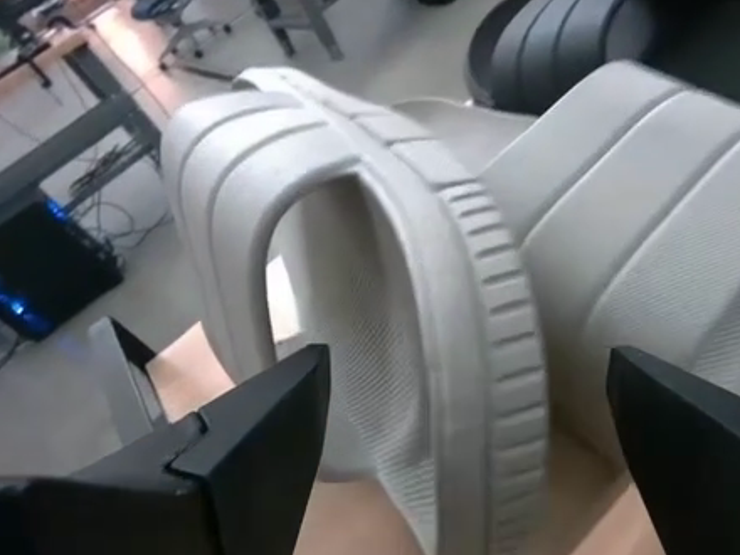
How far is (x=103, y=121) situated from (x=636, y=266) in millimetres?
2881

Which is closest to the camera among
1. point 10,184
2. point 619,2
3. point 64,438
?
point 619,2

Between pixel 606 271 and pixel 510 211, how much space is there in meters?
0.03

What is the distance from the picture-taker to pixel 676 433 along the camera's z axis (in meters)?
0.08

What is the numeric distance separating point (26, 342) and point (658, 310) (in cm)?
301.8

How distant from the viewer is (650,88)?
14.8 centimetres

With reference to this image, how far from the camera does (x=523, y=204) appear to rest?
14.2 centimetres

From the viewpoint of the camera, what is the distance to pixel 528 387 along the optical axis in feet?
0.32

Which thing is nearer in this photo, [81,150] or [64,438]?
[64,438]

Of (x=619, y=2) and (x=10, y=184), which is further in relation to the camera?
(x=10, y=184)

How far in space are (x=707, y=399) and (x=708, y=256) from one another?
0.171ft

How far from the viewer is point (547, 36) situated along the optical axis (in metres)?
0.22

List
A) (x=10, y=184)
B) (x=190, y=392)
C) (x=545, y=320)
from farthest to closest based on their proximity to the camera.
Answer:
1. (x=10, y=184)
2. (x=190, y=392)
3. (x=545, y=320)

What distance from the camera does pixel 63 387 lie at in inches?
89.03

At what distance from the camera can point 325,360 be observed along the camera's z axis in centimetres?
10.3

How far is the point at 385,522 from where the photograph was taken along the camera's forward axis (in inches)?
6.51

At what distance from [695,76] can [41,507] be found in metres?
0.24

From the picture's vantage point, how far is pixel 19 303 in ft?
8.14

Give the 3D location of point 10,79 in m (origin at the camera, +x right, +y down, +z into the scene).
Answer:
(-1.406, -0.780, 2.308)

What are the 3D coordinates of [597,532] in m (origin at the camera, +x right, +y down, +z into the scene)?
(0.059, 0.067, 0.135)

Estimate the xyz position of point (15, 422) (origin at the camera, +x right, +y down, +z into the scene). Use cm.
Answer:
(-135.3, 56.2, 224.5)

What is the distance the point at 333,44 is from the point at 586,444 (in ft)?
11.74

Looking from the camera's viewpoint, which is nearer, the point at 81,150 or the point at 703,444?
the point at 703,444
